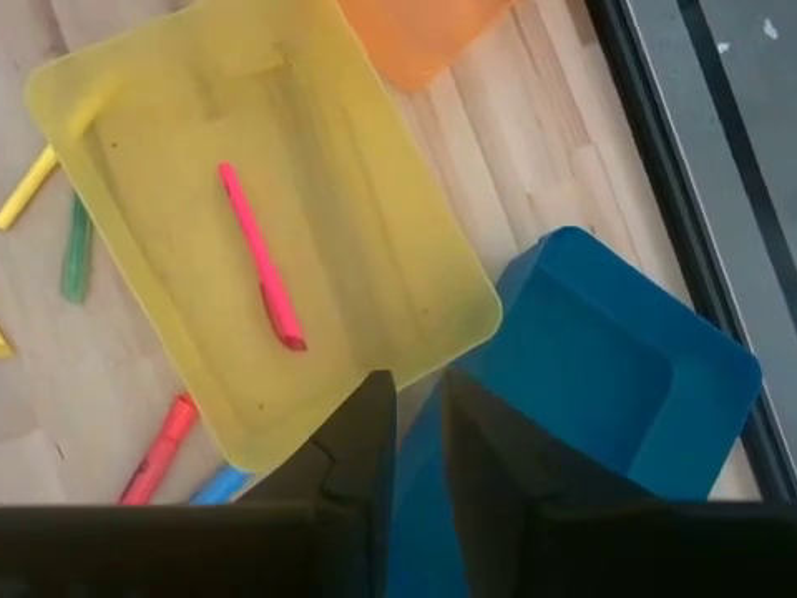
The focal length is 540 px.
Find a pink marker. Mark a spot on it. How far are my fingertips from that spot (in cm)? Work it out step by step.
Where the fingertips would meet: at (423, 394), depth ≈ 10.9 cm
Pink marker: at (273, 291), depth ≈ 36.2 cm
Forward = object depth - fingertip depth = 36.2 - 10.9 = 25.3 cm
Right of the fingertips ≈ -7.6 cm
Down from the fingertips ≈ -2.6 cm
Distance = √(forward² + right² + down²) = √(25.3² + (-7.6)² + (-2.6)²) = 26.5 cm
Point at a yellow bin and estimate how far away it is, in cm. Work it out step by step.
Location: (239, 83)
Edges: (130, 283), (404, 128)
Size in pixels = √((404 - 130)² + (283 - 128)²) = 315 px
Real size ≈ 20.6 cm
Distance = focal length × real size / size in pixels = 540 × 20.6 / 315 = 35.3 cm
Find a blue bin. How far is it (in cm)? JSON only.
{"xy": [616, 367], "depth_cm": 42.2}
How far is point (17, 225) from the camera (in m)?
0.342
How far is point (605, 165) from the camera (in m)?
0.432
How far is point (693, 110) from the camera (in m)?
1.473
